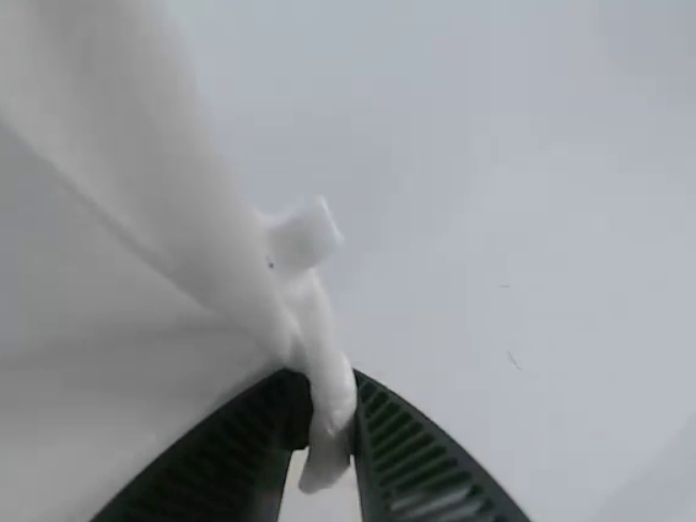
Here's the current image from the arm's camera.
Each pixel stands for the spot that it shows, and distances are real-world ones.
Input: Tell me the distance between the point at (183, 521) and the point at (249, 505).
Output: 1.0 cm
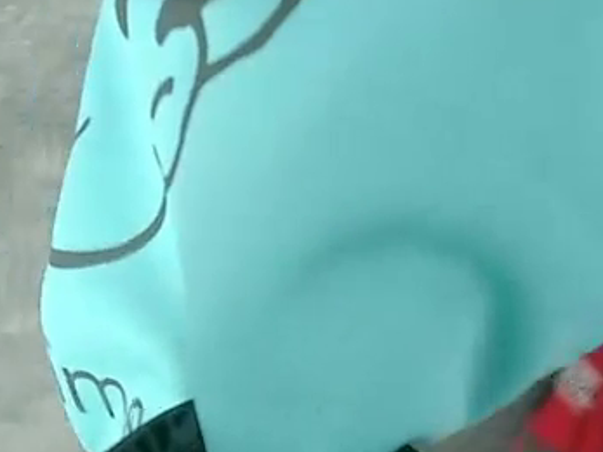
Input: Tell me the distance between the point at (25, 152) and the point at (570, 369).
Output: 16.5 cm
